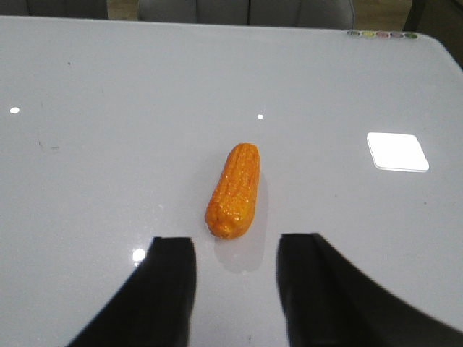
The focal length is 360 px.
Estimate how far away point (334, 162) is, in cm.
44.8
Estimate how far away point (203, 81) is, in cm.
57.5
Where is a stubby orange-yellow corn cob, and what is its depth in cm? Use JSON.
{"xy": [232, 204], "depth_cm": 34.1}
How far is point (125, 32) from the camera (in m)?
0.691
